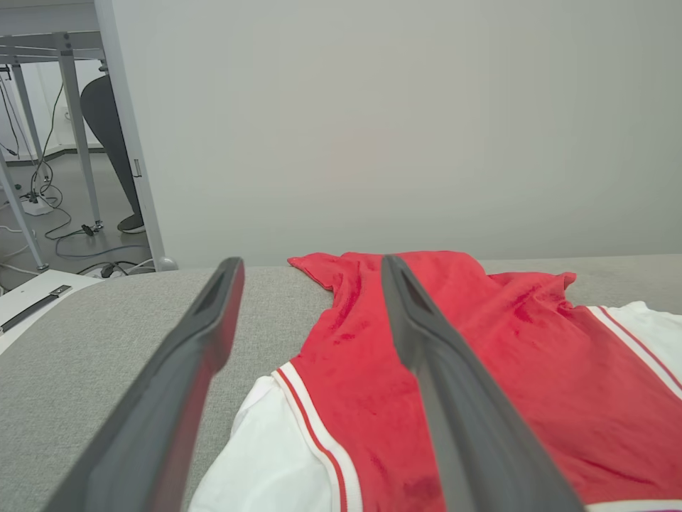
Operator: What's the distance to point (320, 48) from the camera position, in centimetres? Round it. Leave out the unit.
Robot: 51
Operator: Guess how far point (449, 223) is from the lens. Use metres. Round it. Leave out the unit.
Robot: 0.67
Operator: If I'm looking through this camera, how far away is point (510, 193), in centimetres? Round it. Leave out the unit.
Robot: 65
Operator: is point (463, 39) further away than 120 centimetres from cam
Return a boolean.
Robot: False
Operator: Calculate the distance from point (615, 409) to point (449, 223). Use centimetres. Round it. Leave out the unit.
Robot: 44
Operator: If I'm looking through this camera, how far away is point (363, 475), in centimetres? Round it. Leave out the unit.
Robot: 22
